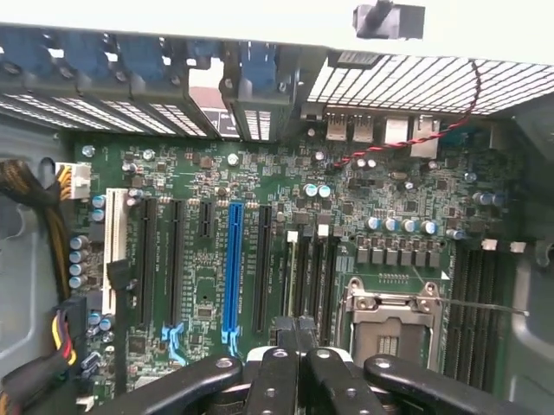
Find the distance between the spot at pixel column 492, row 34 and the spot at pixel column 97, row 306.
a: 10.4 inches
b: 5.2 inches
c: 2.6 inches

a: 10.4 inches

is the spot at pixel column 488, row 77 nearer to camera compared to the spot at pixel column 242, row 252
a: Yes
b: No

a: Yes

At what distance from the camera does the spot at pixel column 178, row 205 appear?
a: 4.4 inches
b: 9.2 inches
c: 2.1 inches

b: 9.2 inches

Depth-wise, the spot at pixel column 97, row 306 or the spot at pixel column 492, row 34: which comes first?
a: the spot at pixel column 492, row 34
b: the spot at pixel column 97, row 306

a: the spot at pixel column 492, row 34

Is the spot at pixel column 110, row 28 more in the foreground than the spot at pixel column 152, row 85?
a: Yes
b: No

a: Yes

